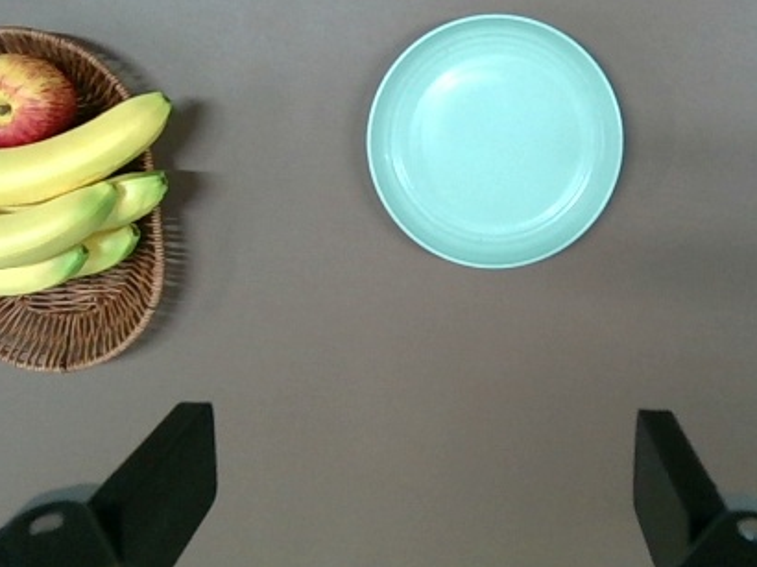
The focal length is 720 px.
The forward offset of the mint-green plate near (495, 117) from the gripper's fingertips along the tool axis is 41.6 centimetres.
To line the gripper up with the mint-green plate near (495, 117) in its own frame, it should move 2.9 centimetres to the right and 7.6 centimetres up.
